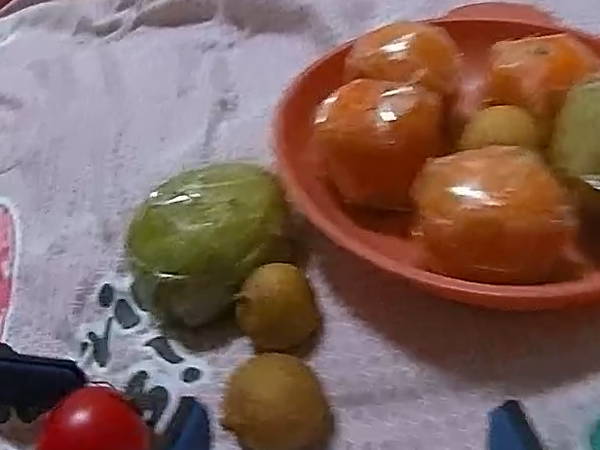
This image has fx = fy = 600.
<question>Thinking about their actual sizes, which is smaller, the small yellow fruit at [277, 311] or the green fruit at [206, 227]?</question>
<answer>small yellow fruit</answer>
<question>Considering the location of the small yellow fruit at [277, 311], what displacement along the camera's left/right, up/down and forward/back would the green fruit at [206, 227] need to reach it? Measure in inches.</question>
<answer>right by 0.8; down by 0.9; back by 0.2</answer>
